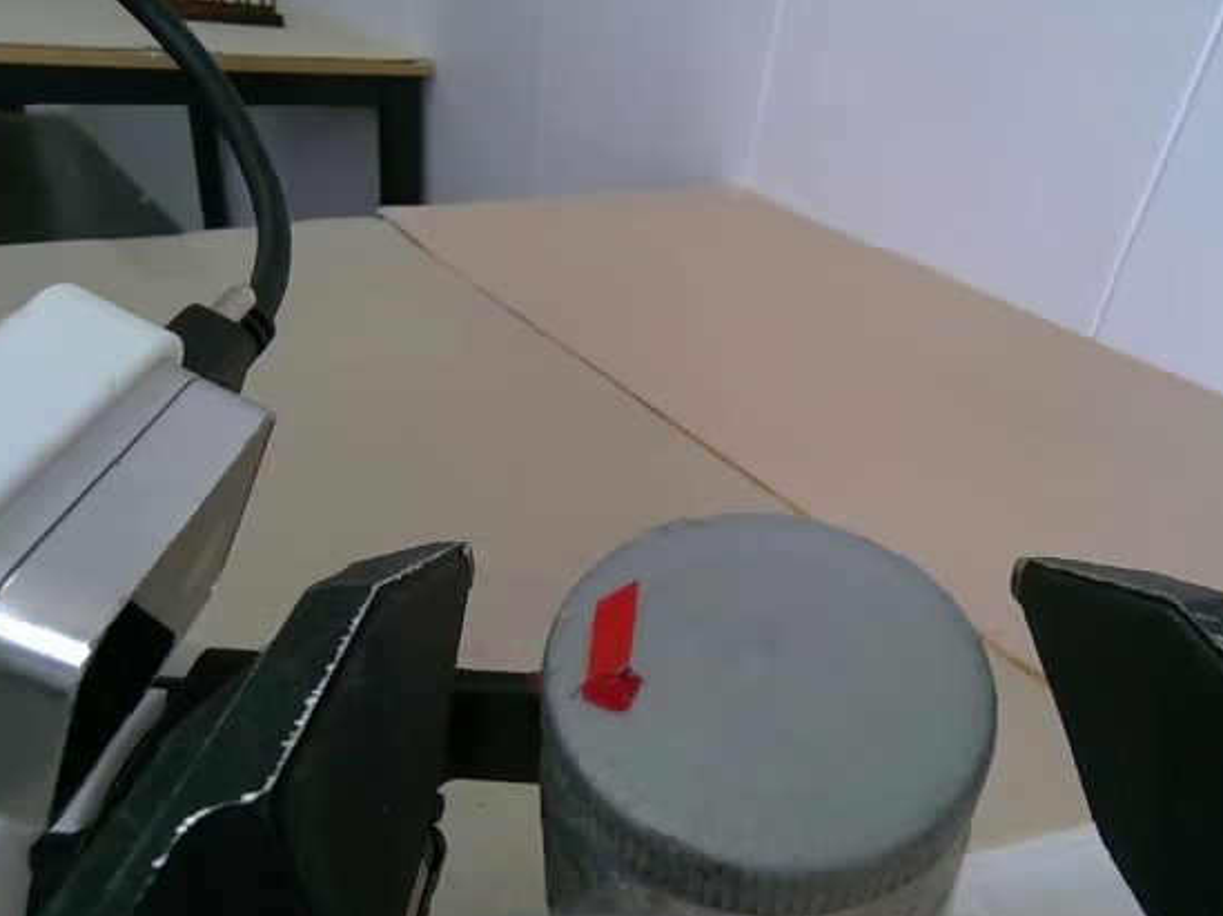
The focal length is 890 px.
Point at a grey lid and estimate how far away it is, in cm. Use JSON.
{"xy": [762, 696], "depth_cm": 7.5}
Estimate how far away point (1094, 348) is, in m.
0.694
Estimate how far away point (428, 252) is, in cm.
64.5
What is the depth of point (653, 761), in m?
0.069
